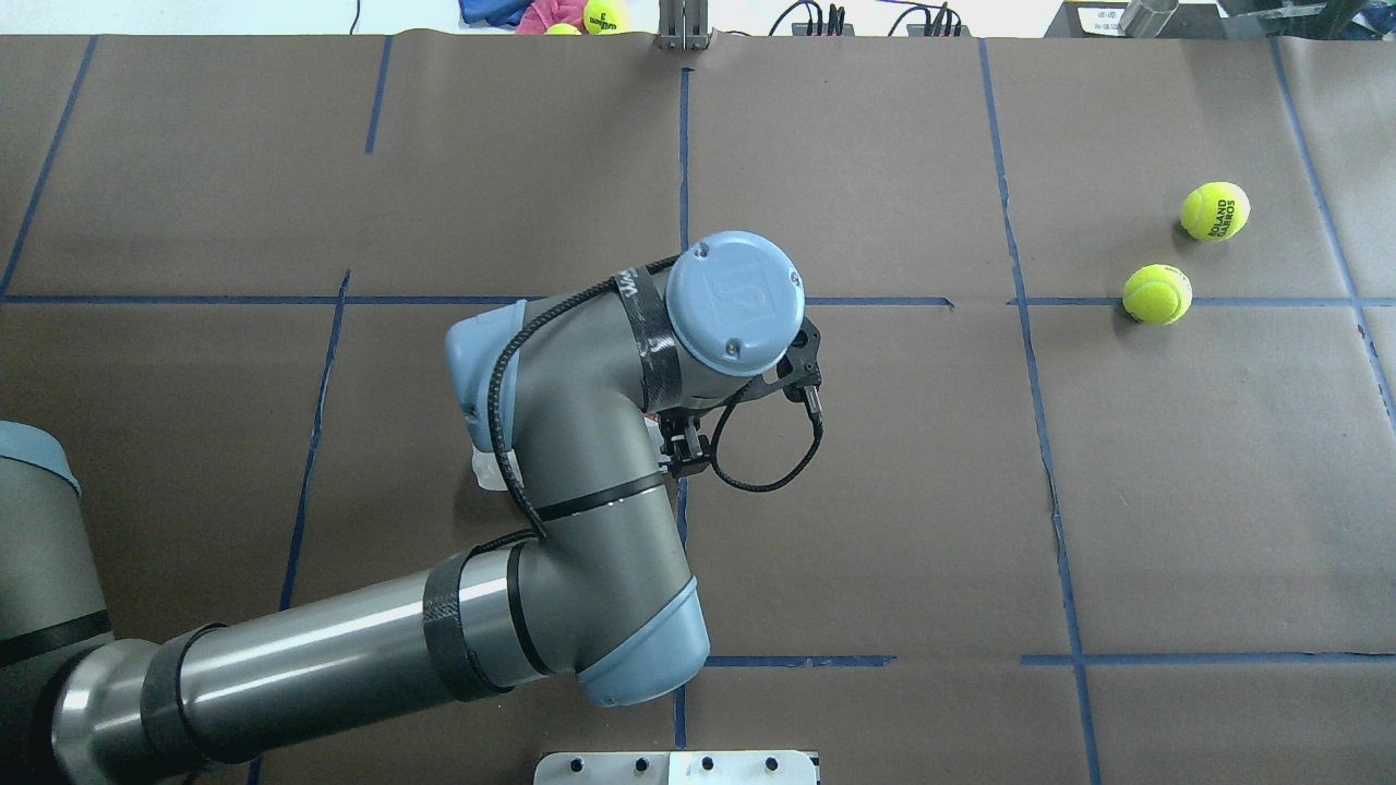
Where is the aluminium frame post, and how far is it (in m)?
(682, 24), 0.990 m
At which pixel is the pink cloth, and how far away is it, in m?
(541, 14), 1.161 m
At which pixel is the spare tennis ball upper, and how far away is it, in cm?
(600, 16), 112.4 cm
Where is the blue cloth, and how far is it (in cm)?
(505, 13), 117.0 cm
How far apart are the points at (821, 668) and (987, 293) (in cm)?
47.1
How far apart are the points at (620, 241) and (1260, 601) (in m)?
0.797
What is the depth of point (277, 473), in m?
0.819
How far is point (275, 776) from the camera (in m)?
0.712
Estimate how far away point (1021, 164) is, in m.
0.971
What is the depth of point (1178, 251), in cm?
92.7
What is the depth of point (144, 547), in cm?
78.9
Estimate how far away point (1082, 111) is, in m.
0.994
